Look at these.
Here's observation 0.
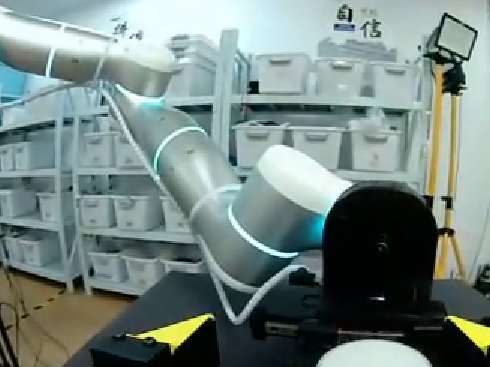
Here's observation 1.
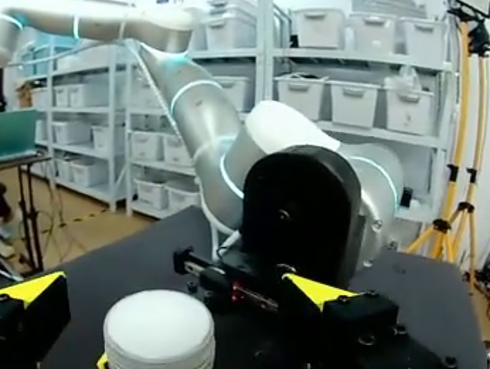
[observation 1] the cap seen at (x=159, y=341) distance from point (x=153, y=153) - 7.1 ft
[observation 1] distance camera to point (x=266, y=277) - 0.6 ft
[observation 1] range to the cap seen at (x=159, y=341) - 0.3 ft
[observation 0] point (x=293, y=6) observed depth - 7.1 ft
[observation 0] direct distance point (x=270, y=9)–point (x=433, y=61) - 4.5 ft
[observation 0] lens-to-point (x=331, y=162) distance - 5.5 ft
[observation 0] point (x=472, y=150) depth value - 6.4 ft
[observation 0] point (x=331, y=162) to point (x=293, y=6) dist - 4.5 ft
